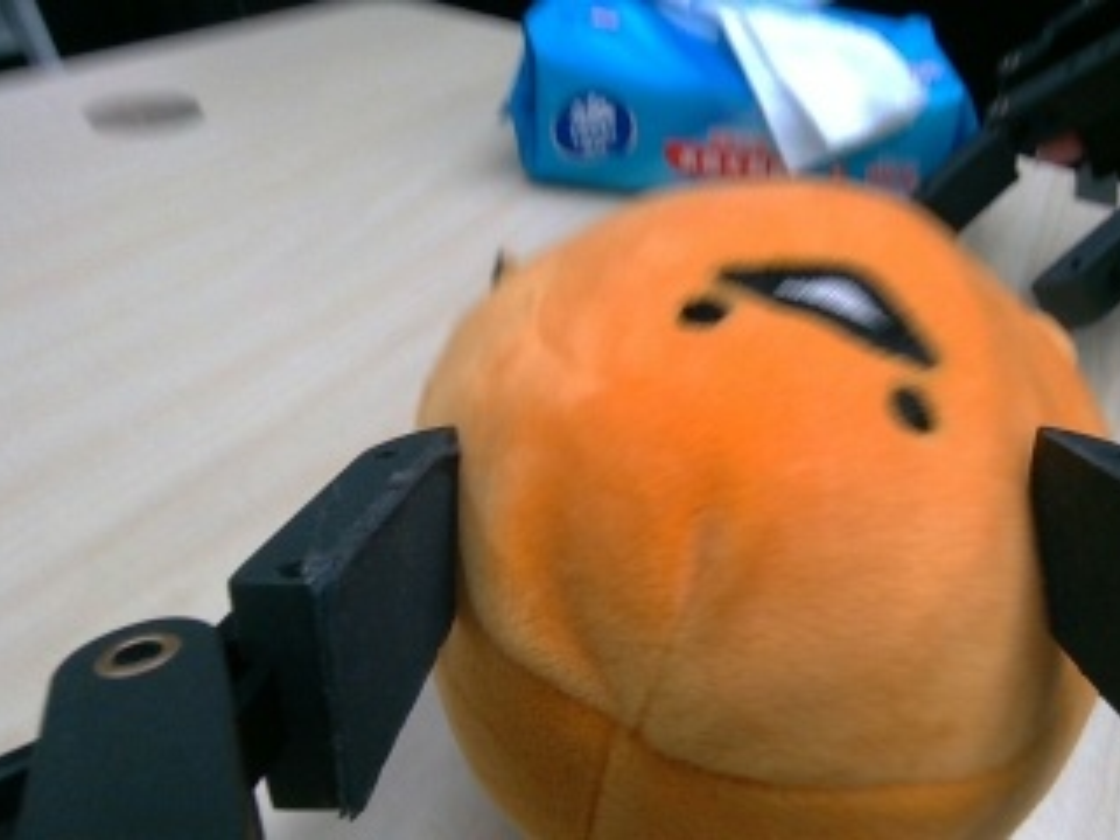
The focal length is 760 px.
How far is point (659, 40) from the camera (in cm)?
31.5
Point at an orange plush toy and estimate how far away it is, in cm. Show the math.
Position in the image: (750, 390)
Opposite edges: (463, 511), (1027, 511)
Apparent span = 1027 − 463 = 564 px
Real span ≈ 6.5 cm
Distance from the camera = focal length × real span ÷ apparent span = 760 × 6.5 ÷ 564 = 8.8 cm
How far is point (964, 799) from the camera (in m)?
0.08
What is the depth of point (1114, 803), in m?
0.16
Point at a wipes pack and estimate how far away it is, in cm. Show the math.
Position in the image: (722, 89)
Opposite edges: (512, 96), (967, 96)
Apparent span = 967 − 512 = 455 px
Real span ≈ 19.1 cm
Distance from the camera = focal length × real span ÷ apparent span = 760 × 19.1 ÷ 455 = 31.9 cm
